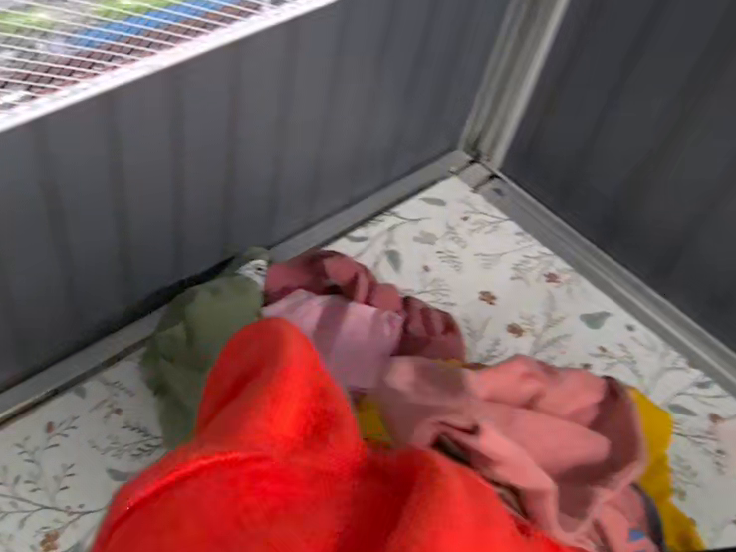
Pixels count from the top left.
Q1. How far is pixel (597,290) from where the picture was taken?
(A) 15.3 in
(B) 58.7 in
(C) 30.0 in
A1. (C)

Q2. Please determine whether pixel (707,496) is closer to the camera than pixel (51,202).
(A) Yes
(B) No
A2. (B)

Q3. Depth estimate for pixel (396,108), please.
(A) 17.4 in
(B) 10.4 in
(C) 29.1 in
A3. (C)

